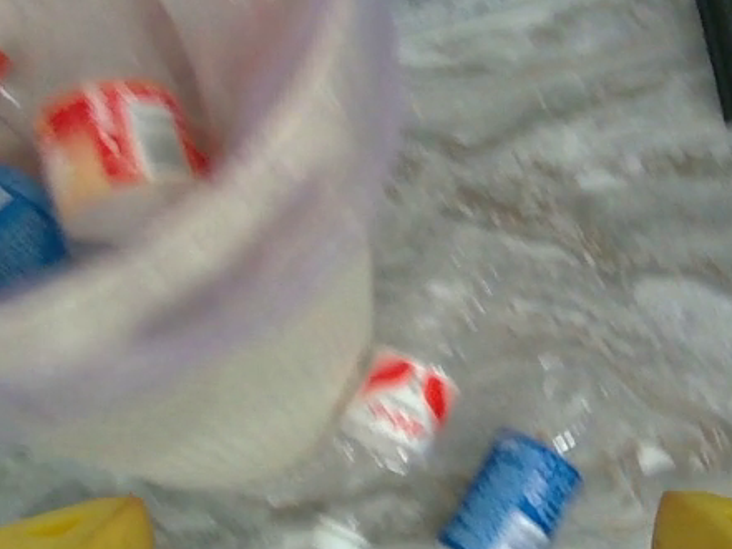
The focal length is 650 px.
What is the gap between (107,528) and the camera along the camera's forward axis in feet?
0.267

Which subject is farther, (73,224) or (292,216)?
(73,224)

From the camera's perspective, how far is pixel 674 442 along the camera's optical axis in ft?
1.355

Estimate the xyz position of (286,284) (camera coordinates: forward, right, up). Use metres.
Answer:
(0.201, -0.024, -0.003)

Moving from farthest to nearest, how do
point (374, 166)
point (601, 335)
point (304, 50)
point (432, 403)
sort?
point (601, 335) → point (432, 403) → point (374, 166) → point (304, 50)

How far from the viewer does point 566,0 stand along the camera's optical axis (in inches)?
24.08

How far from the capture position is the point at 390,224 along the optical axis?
514mm

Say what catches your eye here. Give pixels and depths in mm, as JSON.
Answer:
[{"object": "tapered cream bin", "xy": [351, 136], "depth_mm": 208}, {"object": "blue-labelled bottle", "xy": [513, 510], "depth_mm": 349}]

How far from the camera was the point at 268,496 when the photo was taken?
1.395 feet

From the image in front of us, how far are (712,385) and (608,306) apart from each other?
0.284 ft

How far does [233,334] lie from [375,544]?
262 mm

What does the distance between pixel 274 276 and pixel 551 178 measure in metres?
0.376

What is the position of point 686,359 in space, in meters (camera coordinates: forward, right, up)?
(0.438, 0.221, -0.058)

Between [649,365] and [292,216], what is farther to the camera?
[649,365]

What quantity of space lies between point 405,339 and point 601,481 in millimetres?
161

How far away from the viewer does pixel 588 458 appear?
1.360ft

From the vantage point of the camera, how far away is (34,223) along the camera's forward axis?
0.994 feet

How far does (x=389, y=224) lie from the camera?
0.514 metres
